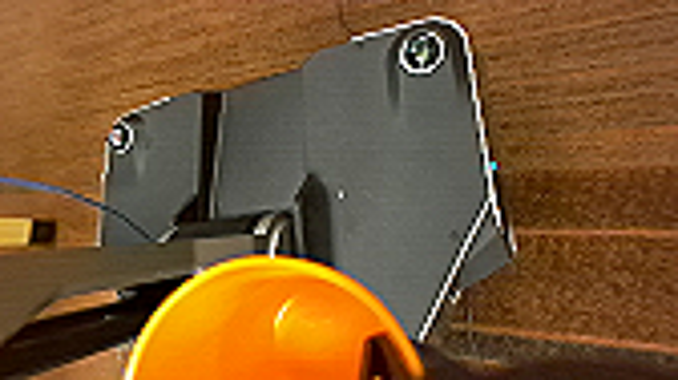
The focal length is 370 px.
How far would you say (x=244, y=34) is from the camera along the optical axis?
73.6 centimetres

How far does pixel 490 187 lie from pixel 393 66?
199 mm

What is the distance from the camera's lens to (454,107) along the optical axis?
0.44 metres

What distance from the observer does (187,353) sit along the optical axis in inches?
5.30

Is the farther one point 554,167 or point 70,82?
point 70,82

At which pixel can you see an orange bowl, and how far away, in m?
(272,325), 0.160 m

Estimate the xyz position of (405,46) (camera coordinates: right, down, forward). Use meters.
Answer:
(0.086, -0.182, 0.463)

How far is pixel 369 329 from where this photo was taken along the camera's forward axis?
0.14m

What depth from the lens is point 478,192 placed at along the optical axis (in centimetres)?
41.0

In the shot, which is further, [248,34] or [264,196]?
[248,34]

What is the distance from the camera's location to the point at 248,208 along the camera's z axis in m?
0.56

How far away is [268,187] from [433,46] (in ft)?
0.99

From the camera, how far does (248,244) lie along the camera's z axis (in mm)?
380

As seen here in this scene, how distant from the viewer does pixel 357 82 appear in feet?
1.62

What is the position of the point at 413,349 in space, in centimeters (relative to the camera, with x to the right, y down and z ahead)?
(2.3, 4.8, 10.9)

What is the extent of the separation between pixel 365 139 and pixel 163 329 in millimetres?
378

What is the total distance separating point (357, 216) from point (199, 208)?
267 millimetres
